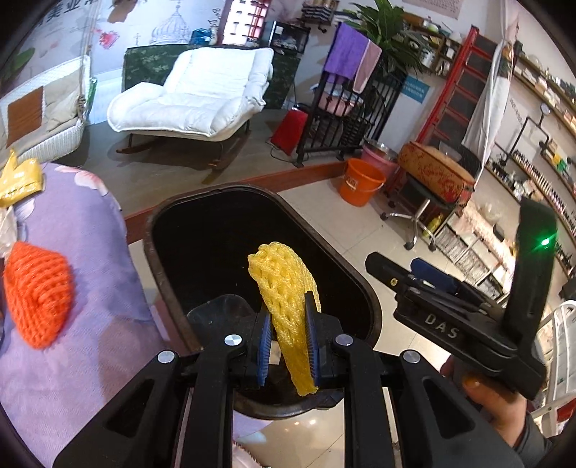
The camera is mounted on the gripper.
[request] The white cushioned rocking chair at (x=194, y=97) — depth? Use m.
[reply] 1.079 metres.
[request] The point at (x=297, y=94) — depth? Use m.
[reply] 2.295 metres.
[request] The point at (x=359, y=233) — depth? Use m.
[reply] 1.357 metres.
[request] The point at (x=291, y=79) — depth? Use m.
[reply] 2.168 metres.
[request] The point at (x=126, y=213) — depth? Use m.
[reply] 0.798 metres.
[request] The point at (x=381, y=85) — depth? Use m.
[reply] 1.500 metres.
